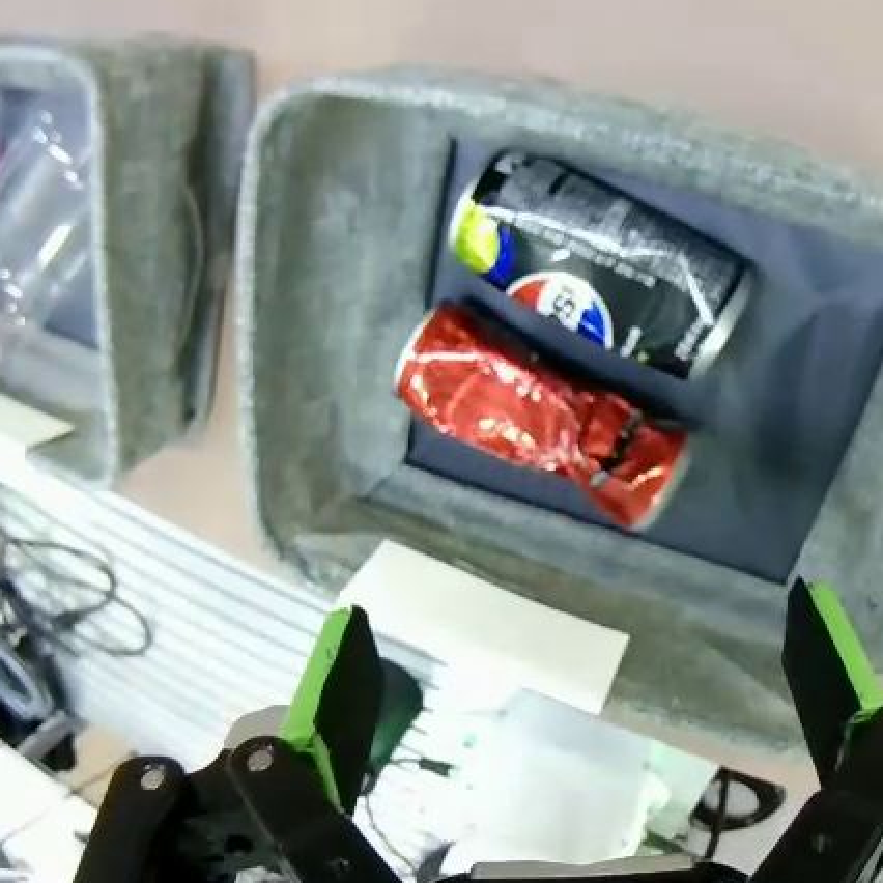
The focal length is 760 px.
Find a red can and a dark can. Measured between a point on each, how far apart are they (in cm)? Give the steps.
Red can: pixel (537, 415), depth ≈ 31.7 cm
Dark can: pixel (610, 270), depth ≈ 29.2 cm
Gap in the image plane ≈ 6.3 cm
Depth gap = 31.7 - 29.2 = 2.5 cm
Straight-line distance = sqrt(gap in the image plane^2 + depth gap^2) = sqrt(6.3^2 + 2.5^2) = 6.8 cm
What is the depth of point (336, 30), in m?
0.314
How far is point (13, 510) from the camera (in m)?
0.700
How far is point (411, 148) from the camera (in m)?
0.303
